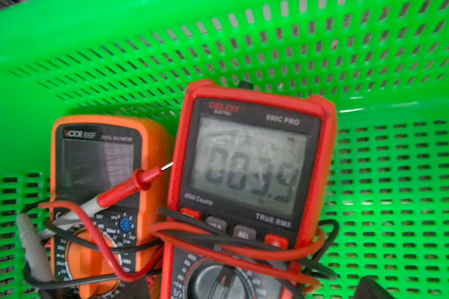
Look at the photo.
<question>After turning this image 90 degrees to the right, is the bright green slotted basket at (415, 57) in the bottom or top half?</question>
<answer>bottom</answer>
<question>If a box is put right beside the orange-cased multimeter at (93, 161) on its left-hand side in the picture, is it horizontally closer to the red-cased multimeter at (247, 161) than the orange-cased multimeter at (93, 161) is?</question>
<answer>no</answer>
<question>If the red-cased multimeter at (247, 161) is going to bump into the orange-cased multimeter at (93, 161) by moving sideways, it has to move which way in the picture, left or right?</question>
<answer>left</answer>
